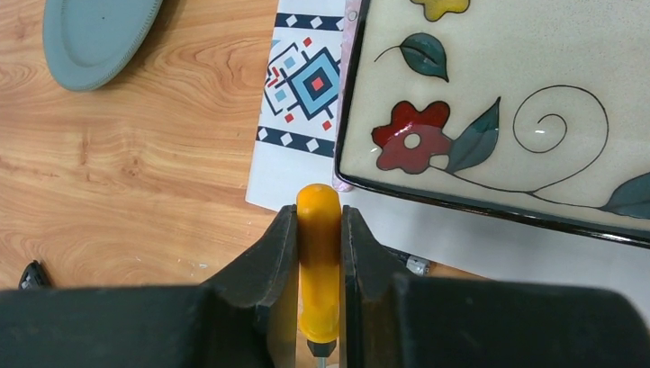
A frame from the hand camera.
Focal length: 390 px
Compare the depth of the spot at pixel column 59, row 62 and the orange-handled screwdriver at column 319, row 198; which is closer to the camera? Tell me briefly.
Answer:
the orange-handled screwdriver at column 319, row 198
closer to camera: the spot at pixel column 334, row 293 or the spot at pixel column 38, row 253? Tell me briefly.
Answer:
That would be the spot at pixel column 334, row 293.
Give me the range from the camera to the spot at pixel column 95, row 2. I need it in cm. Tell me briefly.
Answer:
Estimated at 39.2 centimetres.
